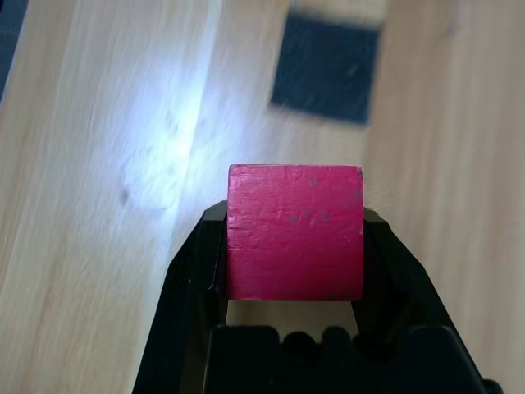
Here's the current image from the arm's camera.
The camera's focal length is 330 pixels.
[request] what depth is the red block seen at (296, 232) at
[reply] 99 millimetres
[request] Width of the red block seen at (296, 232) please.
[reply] 42 millimetres
